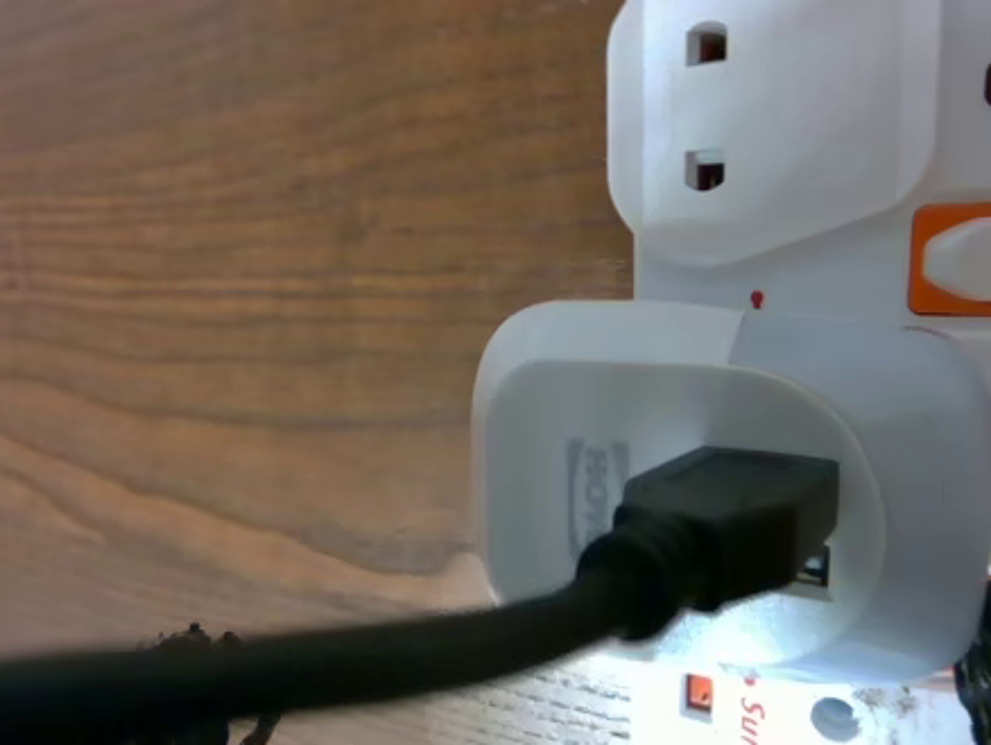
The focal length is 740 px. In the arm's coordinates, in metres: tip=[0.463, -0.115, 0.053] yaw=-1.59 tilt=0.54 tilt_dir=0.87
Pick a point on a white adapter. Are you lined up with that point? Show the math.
White adapter: at (623, 383)
Where the gripper would land: (693, 547)
Error right in the picture ≈ 0.007 m (measured in the arm's xy plane; from this camera angle, the point appears left of the landing spot)
Error up in the picture ≈ 0.038 m
Picture right, in the arm's axes = (cos(yaw), sin(yaw)) = (cos(-1.59), sin(-1.59)) = (-0.019, -1.000)
Picture up, in the arm's axes = (-sin(yaw), cos(yaw)) = (1.000, -0.019)
Move = error right × picture right + error up × picture up = 0.007 × (-0.019, -1.000) + 0.038 × (1.000, -0.019) = (0.038, -0.008) m
New position = tip + move = (0.463, -0.115) + (0.038, -0.008) = (0.501, -0.123) m
Distance to move = √(0.038² + (-0.008)²) = 0.039 m
Lined up (within 0.02 m)? 0.039 ≥ 0.02, so no
